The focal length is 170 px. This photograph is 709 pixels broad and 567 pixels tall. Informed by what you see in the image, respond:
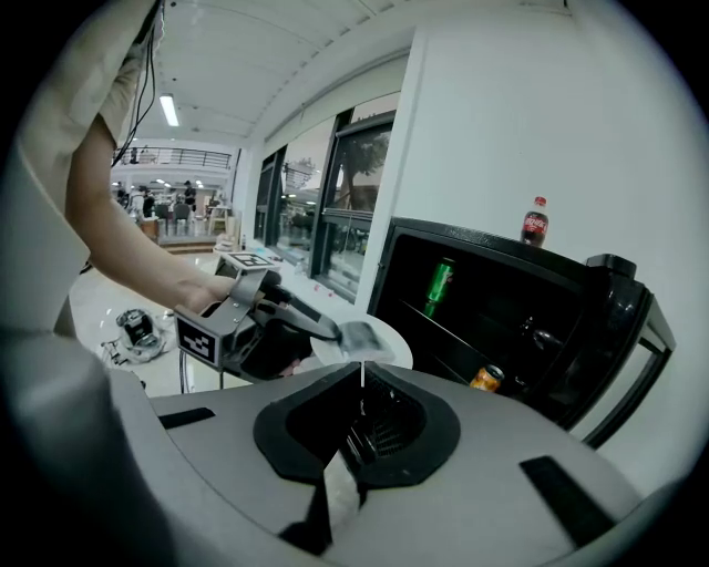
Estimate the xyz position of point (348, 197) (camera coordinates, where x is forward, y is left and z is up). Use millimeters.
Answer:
(1391, 118, 752)

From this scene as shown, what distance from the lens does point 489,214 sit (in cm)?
47.8

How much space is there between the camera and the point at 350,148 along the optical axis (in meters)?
1.27

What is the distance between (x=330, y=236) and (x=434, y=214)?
125.9 centimetres

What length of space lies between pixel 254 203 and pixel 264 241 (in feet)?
3.64

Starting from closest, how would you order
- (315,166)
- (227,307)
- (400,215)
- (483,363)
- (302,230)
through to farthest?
(227,307) → (483,363) → (400,215) → (315,166) → (302,230)

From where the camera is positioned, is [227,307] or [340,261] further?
[340,261]

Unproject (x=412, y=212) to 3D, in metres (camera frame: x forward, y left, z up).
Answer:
(0.690, -0.223, 0.310)

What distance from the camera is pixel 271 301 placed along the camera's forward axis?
20.1 cm

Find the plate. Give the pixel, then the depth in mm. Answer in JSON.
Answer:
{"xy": [401, 356], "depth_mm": 189}

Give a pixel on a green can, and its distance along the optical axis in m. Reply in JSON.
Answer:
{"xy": [440, 287], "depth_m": 0.394}

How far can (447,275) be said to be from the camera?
0.38 meters

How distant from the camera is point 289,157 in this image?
210.8cm

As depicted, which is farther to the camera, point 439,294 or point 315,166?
point 315,166

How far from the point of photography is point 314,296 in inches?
56.56

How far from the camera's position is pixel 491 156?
0.43 m

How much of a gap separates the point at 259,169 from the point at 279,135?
1.06m

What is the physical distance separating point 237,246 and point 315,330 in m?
2.71

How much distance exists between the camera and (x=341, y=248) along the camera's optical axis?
1628 mm
